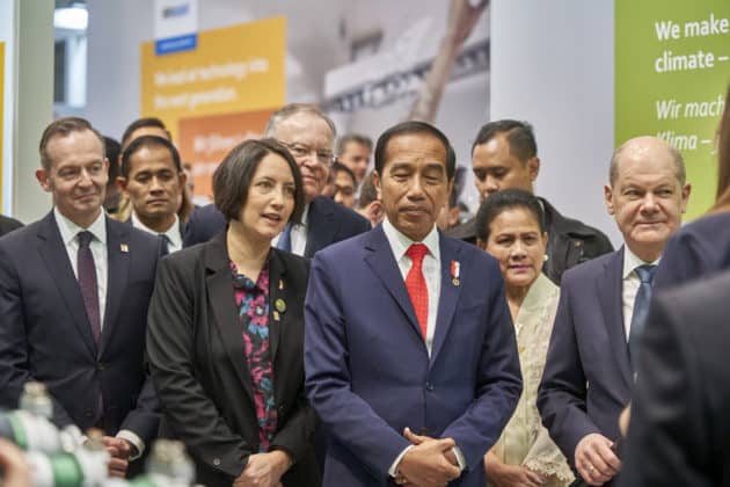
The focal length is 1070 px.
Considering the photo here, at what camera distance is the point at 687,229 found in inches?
64.6

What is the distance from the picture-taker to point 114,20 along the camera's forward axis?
8.88 m

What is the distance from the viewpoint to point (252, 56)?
827cm

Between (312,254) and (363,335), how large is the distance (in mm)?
924

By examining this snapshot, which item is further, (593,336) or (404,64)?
(404,64)

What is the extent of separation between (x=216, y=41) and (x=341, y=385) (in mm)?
5850

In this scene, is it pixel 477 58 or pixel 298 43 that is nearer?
pixel 477 58

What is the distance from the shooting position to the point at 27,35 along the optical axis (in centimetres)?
583

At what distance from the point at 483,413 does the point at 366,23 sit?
4.86 m

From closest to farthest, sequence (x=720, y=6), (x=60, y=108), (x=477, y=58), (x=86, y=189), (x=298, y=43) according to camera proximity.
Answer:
(x=86, y=189) → (x=720, y=6) → (x=477, y=58) → (x=298, y=43) → (x=60, y=108)

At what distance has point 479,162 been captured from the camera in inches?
187

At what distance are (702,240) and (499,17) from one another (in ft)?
13.2

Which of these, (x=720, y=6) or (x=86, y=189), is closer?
(x=86, y=189)

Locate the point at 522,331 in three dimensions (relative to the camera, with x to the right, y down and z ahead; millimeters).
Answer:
(563, 314, 3822)

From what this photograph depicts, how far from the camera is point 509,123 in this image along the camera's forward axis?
4793mm

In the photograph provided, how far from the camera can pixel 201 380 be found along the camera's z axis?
132 inches

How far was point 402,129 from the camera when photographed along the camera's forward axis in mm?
3299

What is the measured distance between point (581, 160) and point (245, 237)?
2.23m

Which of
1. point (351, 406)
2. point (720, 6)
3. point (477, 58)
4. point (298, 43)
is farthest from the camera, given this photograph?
point (298, 43)

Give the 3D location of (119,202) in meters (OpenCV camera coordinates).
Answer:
(-1.27, -0.21, 5.54)

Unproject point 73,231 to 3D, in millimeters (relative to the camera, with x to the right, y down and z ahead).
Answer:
(-1001, -42, 3664)

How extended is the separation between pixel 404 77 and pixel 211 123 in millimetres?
2010

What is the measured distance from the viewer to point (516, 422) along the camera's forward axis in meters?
3.77
